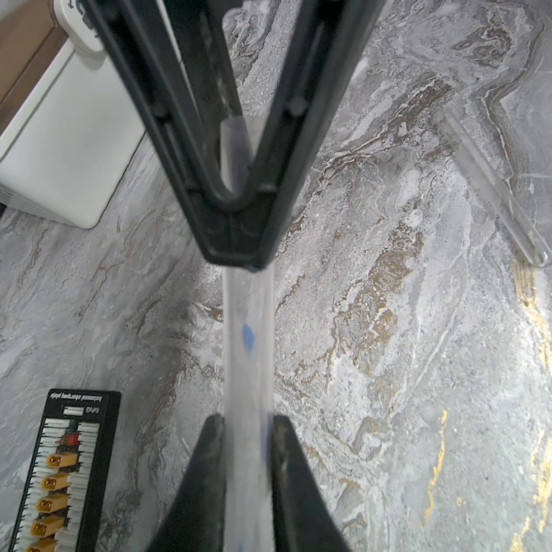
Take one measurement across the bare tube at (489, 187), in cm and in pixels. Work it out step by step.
Actual size ≈ 14.8 cm
Endpoints: (436, 117), (548, 264)
Size in the image = √((548 - 436)² + (264 - 117)²) = 185 px
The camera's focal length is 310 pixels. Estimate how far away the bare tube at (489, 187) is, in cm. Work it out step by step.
Depth = focal length · actual size / size in the image = 310 · 14.8 / 185 = 24.8 cm
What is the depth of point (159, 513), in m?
0.237
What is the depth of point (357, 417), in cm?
22.3
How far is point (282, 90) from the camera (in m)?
0.060
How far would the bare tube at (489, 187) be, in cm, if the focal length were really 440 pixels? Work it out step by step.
Depth = focal length · actual size / size in the image = 440 · 14.8 / 185 = 35.2 cm
